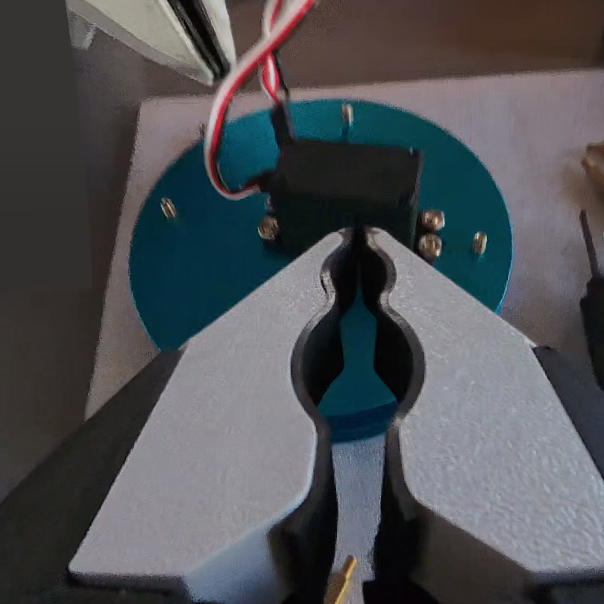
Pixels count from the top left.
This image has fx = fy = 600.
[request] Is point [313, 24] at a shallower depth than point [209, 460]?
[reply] No
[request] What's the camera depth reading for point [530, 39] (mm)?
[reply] Roughly 287 mm
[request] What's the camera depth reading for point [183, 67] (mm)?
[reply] Roughly 179 mm
